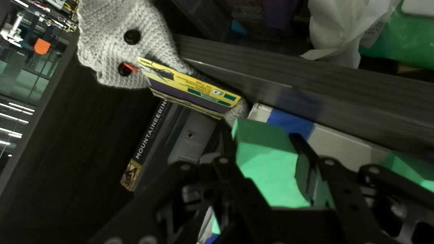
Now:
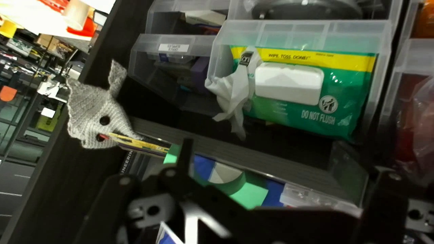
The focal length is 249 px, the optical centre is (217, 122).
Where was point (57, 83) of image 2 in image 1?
hidden
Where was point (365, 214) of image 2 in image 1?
on the gripper
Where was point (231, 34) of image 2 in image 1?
out of view
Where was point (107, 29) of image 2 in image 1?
out of view
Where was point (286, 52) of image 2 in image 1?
out of view
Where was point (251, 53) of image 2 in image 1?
out of view
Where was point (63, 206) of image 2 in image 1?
[73, 166]
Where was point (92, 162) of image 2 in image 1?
[114, 112]
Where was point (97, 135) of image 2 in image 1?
[120, 64]
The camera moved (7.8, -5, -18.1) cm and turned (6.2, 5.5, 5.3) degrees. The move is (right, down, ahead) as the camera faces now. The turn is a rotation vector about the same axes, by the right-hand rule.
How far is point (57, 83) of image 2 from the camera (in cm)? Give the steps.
In image 1: hidden, so can't triangulate
Depth by eye ≈ 448.9 cm
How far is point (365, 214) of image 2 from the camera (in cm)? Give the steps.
In image 1: it moves with the camera, so can't triangulate
Depth by eye ≈ 8.3 cm
